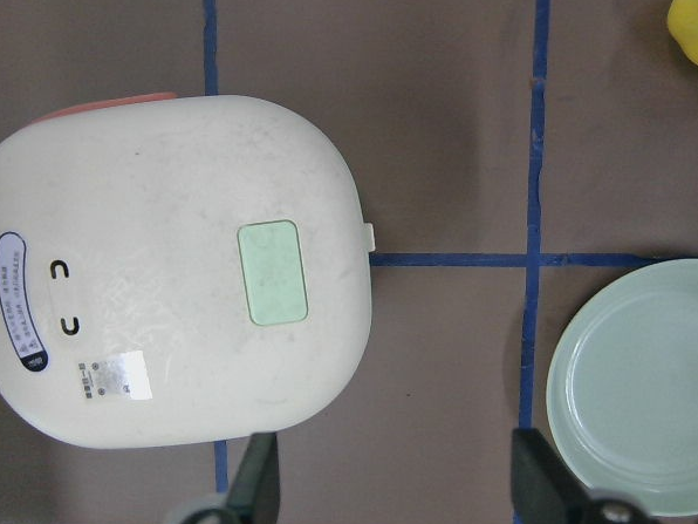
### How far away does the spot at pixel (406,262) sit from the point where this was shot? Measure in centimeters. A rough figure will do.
42 cm

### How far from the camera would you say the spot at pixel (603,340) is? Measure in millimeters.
412 mm

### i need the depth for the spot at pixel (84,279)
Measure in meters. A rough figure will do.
0.24 m

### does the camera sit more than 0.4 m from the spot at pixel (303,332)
nope

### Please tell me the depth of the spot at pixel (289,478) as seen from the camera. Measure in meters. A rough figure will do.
0.46 m

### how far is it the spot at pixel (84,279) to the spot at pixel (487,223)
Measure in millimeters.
285 mm

